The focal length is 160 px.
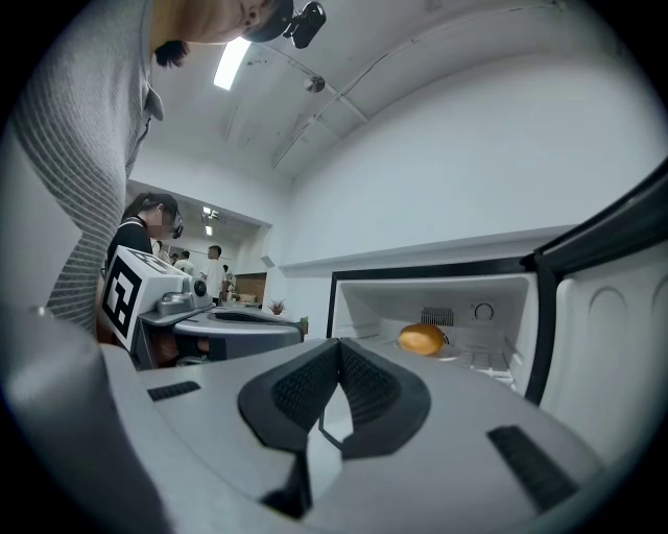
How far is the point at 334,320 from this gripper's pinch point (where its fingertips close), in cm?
30.9

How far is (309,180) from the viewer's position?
6.889ft

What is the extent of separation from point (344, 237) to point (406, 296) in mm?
997

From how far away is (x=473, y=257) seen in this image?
2.371 feet

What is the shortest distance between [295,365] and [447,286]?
260 mm

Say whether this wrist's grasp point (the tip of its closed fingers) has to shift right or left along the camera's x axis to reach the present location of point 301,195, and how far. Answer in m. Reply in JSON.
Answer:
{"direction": "left", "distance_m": 0.516}

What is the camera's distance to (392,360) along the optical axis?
0.07 metres

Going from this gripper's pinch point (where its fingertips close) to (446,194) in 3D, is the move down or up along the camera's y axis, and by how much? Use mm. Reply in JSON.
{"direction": "up", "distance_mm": 471}

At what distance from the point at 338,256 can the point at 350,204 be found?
491mm

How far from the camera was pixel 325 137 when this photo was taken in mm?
1908

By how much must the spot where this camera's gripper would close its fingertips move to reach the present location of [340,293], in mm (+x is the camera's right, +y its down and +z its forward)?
(17, 33, 302)

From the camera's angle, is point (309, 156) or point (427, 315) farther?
point (309, 156)

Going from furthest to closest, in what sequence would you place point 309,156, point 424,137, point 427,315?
point 309,156
point 424,137
point 427,315

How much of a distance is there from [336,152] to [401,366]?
2242mm

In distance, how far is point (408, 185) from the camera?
1.03 meters

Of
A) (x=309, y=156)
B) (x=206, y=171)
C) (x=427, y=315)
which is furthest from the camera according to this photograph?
(x=309, y=156)

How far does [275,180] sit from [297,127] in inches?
35.78

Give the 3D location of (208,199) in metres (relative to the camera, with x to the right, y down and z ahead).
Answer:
(-1.725, -0.823, 1.693)

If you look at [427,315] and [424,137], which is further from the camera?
[424,137]

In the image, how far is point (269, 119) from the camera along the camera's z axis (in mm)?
1727

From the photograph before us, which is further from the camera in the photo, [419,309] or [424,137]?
[424,137]

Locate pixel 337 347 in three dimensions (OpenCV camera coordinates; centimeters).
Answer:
(0.0, 5.9, 9.9)

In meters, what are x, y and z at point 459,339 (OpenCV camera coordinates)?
(0.322, 0.206, 0.327)

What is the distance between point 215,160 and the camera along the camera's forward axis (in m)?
1.72

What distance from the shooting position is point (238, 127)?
169.0 centimetres

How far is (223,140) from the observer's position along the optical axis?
1.77 meters

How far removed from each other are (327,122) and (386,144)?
105.6 cm
